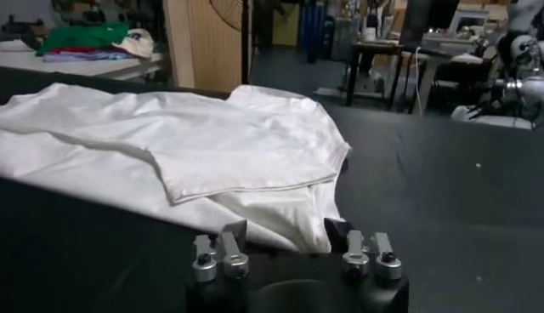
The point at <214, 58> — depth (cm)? It's 190.5 centimetres away.
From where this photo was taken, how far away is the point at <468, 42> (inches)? Roughly 113.6 inches from the viewpoint.
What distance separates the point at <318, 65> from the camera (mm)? Around 5166 millimetres.
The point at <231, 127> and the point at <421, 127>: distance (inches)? Approximately 13.0 inches.
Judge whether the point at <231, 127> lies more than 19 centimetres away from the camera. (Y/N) Y
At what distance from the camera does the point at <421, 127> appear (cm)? Maybe 49.2 centimetres.
